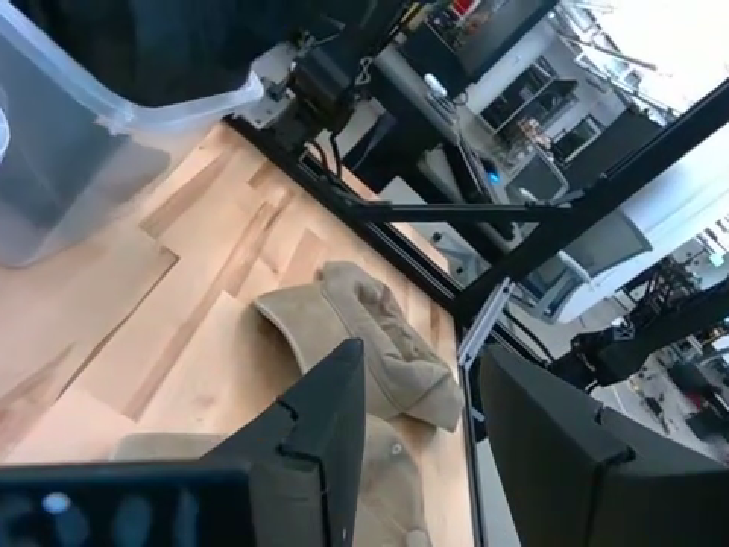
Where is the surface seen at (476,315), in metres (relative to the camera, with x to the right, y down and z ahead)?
(0.171, 0.064, 0.744)

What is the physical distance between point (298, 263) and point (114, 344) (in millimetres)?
259

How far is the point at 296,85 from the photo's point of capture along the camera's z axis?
0.61 meters

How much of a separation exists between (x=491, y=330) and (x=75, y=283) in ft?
1.82

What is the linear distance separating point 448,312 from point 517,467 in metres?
0.69

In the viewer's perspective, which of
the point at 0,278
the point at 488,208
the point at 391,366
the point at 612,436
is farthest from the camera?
the point at 488,208

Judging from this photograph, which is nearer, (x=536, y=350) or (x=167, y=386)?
(x=167, y=386)

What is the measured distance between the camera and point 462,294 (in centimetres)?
74.3

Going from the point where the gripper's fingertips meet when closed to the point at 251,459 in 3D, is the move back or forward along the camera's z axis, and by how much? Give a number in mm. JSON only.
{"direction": "back", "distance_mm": 50}

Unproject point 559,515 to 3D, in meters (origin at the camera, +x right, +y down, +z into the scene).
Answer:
(0.028, 0.035, 0.069)

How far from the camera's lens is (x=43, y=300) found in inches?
12.72

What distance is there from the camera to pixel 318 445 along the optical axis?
6.2cm

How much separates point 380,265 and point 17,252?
468mm

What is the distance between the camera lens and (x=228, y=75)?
0.33 meters

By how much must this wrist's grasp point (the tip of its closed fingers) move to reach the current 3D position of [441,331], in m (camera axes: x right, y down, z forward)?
(0.096, 0.064, 0.591)

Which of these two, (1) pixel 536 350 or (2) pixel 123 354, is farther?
(1) pixel 536 350

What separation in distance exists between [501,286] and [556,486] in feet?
2.21

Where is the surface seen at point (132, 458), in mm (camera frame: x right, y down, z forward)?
(-138, 110, 297)

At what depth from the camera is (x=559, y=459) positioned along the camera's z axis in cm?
6.8

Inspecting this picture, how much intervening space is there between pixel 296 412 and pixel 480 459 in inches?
21.38

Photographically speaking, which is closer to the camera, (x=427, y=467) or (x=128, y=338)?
(x=128, y=338)

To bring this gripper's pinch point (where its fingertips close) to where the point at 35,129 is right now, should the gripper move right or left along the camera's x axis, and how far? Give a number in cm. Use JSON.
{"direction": "left", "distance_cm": 18.6}

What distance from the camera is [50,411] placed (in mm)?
282

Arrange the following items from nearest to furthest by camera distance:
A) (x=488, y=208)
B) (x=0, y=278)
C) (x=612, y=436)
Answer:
(x=612, y=436)
(x=0, y=278)
(x=488, y=208)

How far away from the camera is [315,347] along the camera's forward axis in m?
0.42

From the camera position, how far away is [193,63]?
0.30 metres

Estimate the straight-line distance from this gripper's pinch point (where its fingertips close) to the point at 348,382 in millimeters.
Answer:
31
